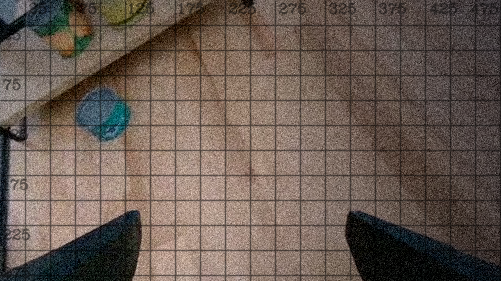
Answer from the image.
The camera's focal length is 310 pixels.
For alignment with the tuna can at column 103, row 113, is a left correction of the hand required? Yes
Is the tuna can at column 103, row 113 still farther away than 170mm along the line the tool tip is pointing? Yes
